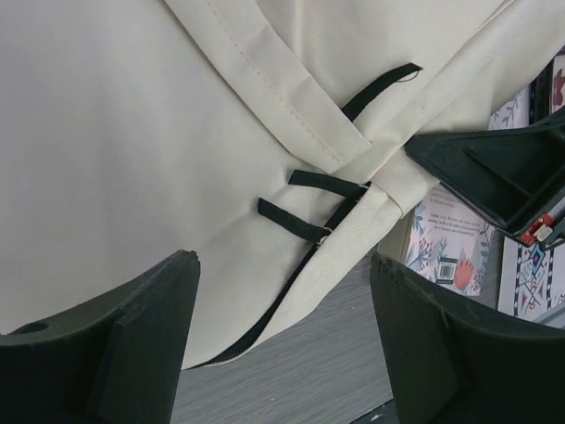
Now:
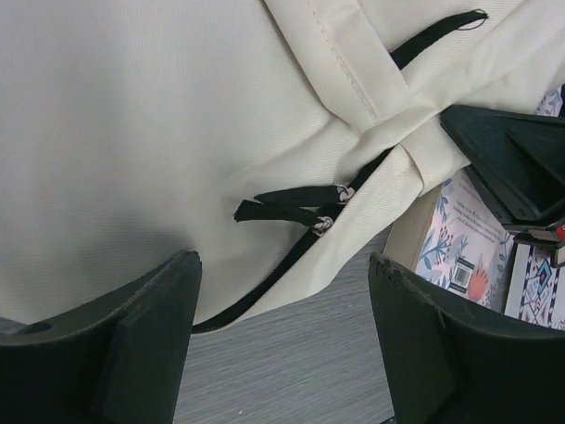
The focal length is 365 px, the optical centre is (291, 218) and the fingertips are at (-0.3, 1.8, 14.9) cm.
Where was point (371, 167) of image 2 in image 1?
[348, 204]
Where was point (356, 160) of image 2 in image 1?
[329, 200]
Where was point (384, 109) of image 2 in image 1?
[344, 154]
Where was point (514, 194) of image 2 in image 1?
[480, 208]
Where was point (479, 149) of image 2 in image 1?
[443, 172]
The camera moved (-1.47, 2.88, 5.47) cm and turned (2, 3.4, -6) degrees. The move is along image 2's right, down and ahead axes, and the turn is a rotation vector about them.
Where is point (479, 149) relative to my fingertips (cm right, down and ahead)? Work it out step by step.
Match in image 1: (443, 172)
Lens distortion: small
With the camera's turn undone = (443, 172) rotated by (-2, -3.4, 6) degrees = (421, 200)
Parallax in x = 421 - 479 = -58 px
Pixels from centre = 421 - 291 = 130 px
Depth = (focal length * move right - pixels from centre * move ahead) / parallax = (365 * (-1.47) - 130 * 5.47) / (-58) = (-536.55 - 711.1) / (-58) = -1247.65 / (-58) = 21.5 cm
Right of the camera = (x - centre x) * depth / focal length = (479 - 291) * 21.5 / 365 = 11.1 cm
Down from the camera = (y - centre y) * depth / focal length = (149 - 218) * 21.5 / 365 = -4.1 cm
Offset = (right, down, depth) - fingertips = (11.1, -4.1, 21.5) - (-0.3, 1.8, 14.9) = (11.4, -5.9, 6.6) cm
Between the fingers? no
